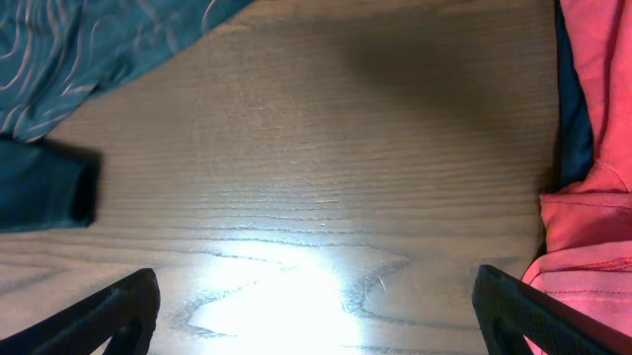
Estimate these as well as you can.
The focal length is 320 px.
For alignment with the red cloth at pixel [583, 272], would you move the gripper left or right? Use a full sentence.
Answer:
In this image, the red cloth at pixel [583, 272] sits on the gripper's right.
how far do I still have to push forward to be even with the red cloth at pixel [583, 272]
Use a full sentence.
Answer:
In the gripper's forward direction, the gap from the tips to the red cloth at pixel [583, 272] measures 8.6 cm.
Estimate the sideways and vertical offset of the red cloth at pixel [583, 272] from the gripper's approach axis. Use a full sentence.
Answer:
In the gripper's own frame, pointing the fingers straight at the red cloth at pixel [583, 272] calls for a shift of 16.9 cm to the right and 6.7 cm down.
